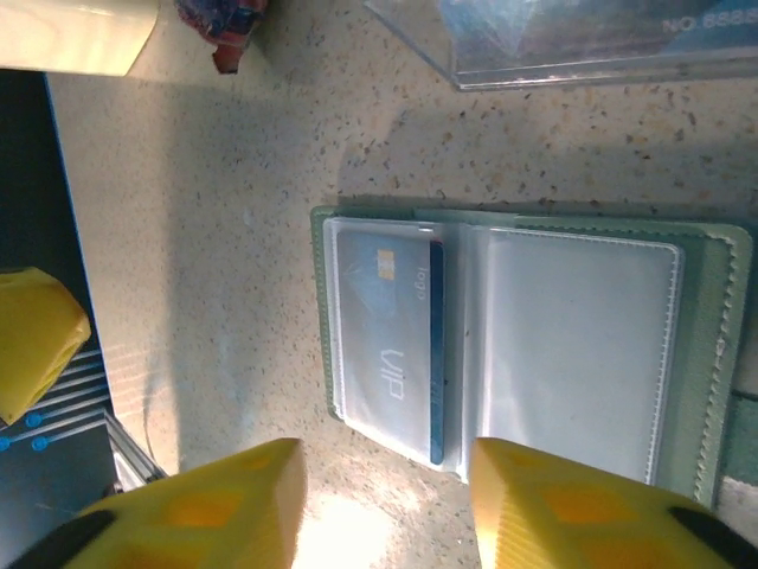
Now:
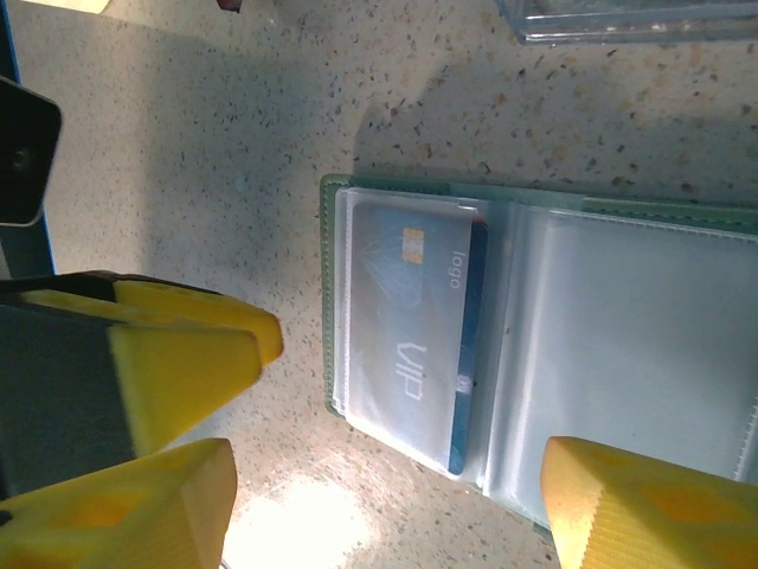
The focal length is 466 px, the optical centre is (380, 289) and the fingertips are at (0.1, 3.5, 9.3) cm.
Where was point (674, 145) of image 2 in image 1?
[581, 169]
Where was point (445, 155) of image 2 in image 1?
[410, 186]
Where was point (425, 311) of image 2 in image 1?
[400, 320]
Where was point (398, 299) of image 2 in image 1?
[378, 311]
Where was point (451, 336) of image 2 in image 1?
[422, 340]
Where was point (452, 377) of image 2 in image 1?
[426, 377]
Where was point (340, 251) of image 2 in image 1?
[330, 273]
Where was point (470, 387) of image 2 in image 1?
[442, 385]
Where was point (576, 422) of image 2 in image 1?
[527, 412]
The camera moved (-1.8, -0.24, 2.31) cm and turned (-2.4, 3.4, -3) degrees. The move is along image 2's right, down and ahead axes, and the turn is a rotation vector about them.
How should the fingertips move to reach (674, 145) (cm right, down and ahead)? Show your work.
Same point in image 1: (581, 169)
Lens distortion: small
Corrected for the turn = (581, 169) rotated by (2.4, -3.4, 3) degrees = (557, 161)
Disparity in x = 557 − 674 = -117 px
Pixels from centre = 557 − 380 = 177 px
Depth = (focal length × move right − pixels from centre × move ahead) ÷ disparity = (466 × (-1.8) − 177 × 2.31) ÷ (-117) = (-838.8 − 408.87) ÷ (-117) = -1247.67 ÷ (-117) = 10.7 cm
Right of the camera = (x − centre x) × depth ÷ focal length = (674 − 380) × 10.7 ÷ 466 = 6.8 cm
Down from the camera = (y − centre y) × depth ÷ focal length = (145 − 289) × 10.7 ÷ 466 = -3.3 cm
From the fingertips = (right, down, depth) − fingertips = (6.8, -3.3, 10.7) − (0.1, 3.5, 9.3) = (6.7, -6.8, 1.4) cm
Would closing now pinch that exact spot? no
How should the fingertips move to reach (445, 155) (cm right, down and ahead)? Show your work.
Same point in image 1: (410, 186)
Lens distortion: small
Corrected for the turn = (410, 186) rotated by (2.4, -3.4, 3) degrees = (388, 167)
Disparity in x = 388 − 445 = -57 px
Pixels from centre = 388 − 380 = 8 px
Depth = (focal length × move right − pixels from centre × move ahead) ÷ disparity = (466 × (-1.8) − 8 × 2.31) ÷ (-57) = (-838.8 − 18.48) ÷ (-57) = -857.28 ÷ (-57) = 15.0 cm
Right of the camera = (x − centre x) × depth ÷ focal length = (445 − 380) × 15.0 ÷ 466 = 2.1 cm
Down from the camera = (y − centre y) × depth ÷ focal length = (155 − 289) × 15.0 ÷ 466 = -4.3 cm
From the fingertips = (right, down, depth) − fingertips = (2.1, -4.3, 15.0) − (0.1, 3.5, 9.3) = (2.0, -7.8, 5.7) cm
Would closing now pinch that exact spot? no
